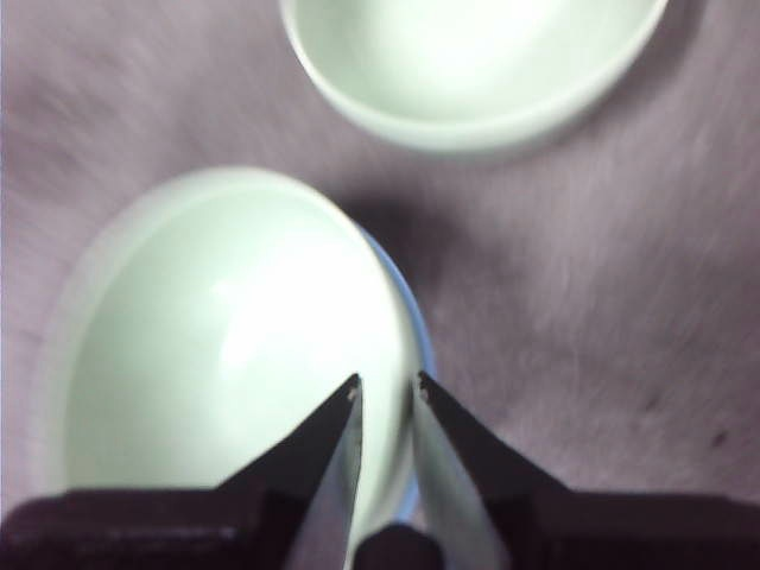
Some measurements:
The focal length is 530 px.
Operator: In the image seen by the wrist camera, must the arm shift upward or downward to aim at the bowl @ <439, 76>? Tell me briefly.
Robot: Camera frame says up.
Operator: How far to go forward till I'm level with the bowl @ <439, 76>? Tell me briefly.
Robot: 13.8 centimeters in the pointing direction.
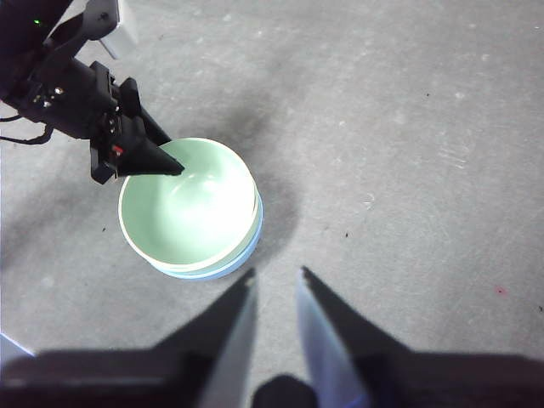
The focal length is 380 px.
Operator: How far to go forward till I'm level with the green bowl @ <184, 221>? Tell me briefly.
Robot: 27.8 centimeters in the pointing direction.
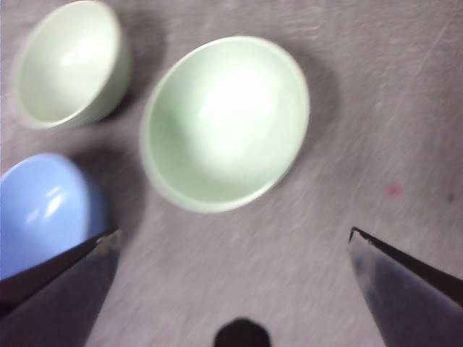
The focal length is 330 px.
Operator: How far to go forward till I'm level with the blue bowl @ <53, 206>? Tell me briefly.
Robot: 20.0 centimeters in the pointing direction.
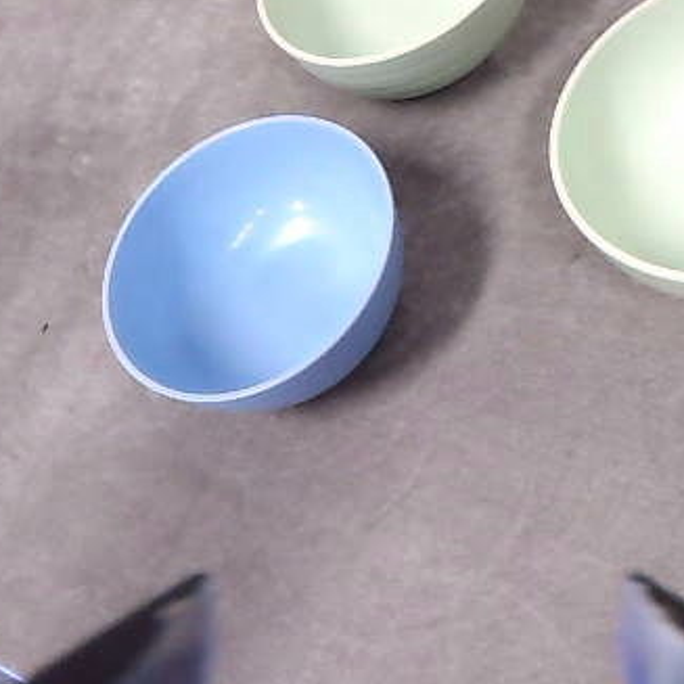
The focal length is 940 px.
Operator: How far to go forward till I'm level with the blue bowl @ <252, 270>? Tell me briefly.
Robot: 33.3 centimeters in the pointing direction.
